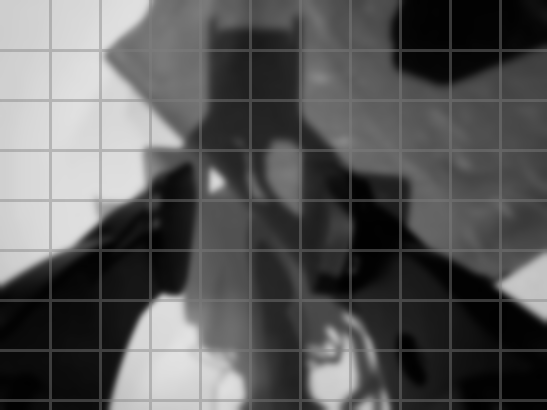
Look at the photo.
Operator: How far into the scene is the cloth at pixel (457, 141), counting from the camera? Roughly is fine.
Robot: ~13cm
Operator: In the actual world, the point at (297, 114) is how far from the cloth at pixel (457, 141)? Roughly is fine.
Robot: ~7cm
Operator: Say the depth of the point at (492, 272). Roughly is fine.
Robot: ~14cm
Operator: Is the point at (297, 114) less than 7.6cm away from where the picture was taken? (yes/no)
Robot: no
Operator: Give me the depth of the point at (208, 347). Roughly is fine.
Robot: ~19cm
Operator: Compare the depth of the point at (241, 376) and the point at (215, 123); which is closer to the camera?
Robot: the point at (215, 123)
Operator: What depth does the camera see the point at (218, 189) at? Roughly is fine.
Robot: ~16cm
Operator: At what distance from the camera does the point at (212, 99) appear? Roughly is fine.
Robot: ~15cm
